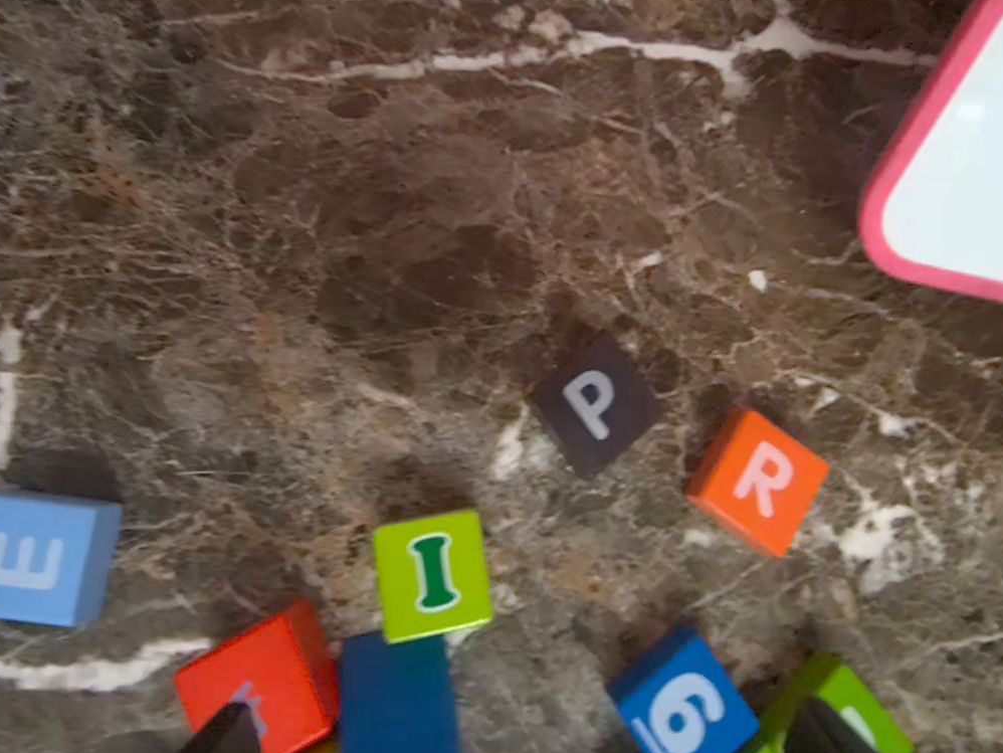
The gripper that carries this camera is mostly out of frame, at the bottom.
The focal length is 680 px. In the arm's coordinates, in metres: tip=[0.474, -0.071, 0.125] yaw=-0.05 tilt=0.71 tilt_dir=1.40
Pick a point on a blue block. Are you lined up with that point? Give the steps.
Blue block: pixel (35, 569)
Going straight down, the gripper lands at: (478, 628)
Gap right in the image ~ -0.117 m
Gap up in the image ~ 0.016 m
Image right, in the arm's axes = (cos(yaw), sin(yaw)) = (cos(-0.05), sin(-0.05)) = (0.999, -0.050)
Image up, in the arm's axes = (-sin(yaw), cos(yaw)) = (0.050, 0.999)
Move = gap right * image right + gap up * image up = -0.117 * (0.999, -0.050) + 0.016 * (0.050, 0.999) = (-0.116, 0.022) m
Target = tip + move = (0.474, -0.071) + (-0.116, 0.022) = (0.358, -0.049) m
Length of the move = sqrt((-0.116)**2 + 0.022**2) = 0.118 m
Lined up (within 0.02 m)? 0.118 >= 0.02, so no
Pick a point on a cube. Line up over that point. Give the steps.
Cube: pixel (685, 712)
Going straight down, the gripper lands at: (478, 628)
Gap right in the image ~ 0.056 m
Gap up in the image ~ -0.019 m
Image right, in the arm's axes = (cos(yaw), sin(yaw)) = (cos(-0.05), sin(-0.05)) = (0.999, -0.050)
Image up, in the arm's axes = (-sin(yaw), cos(yaw)) = (0.050, 0.999)
Move = gap right * image right + gap up * image up = 0.056 * (0.999, -0.050) + (-0.019) * (0.050, 0.999) = (0.055, -0.022) m
Target = tip + move = (0.474, -0.071) + (0.055, -0.022) = (0.529, -0.093) m
Length of the move = sqrt(0.055**2 + (-0.022)**2) = 0.059 m
Lined up already (within 0.02 m)? 0.059 >= 0.02, so no
